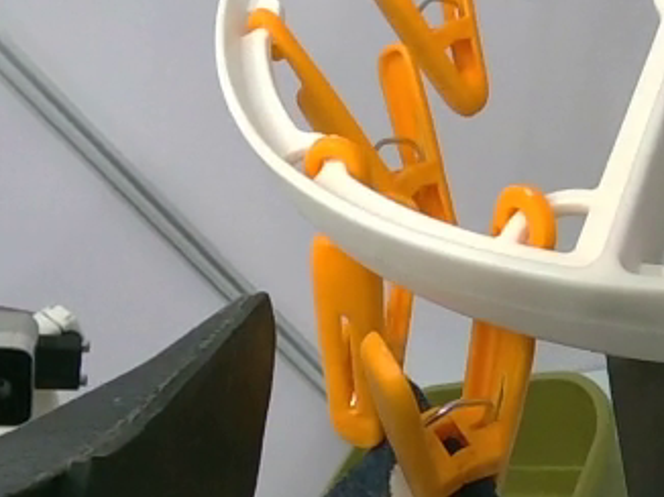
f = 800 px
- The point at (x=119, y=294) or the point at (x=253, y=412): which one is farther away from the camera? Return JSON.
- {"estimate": "point at (x=119, y=294)"}
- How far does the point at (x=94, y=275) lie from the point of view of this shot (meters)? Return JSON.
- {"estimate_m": 0.870}
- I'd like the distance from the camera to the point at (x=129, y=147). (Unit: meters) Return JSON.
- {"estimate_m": 0.836}
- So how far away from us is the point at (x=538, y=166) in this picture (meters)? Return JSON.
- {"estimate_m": 0.631}
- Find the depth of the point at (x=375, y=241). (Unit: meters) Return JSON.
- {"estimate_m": 0.137}
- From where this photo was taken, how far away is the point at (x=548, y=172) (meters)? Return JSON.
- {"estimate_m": 0.631}
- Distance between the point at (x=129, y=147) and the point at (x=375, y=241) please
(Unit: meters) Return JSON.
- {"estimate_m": 0.737}
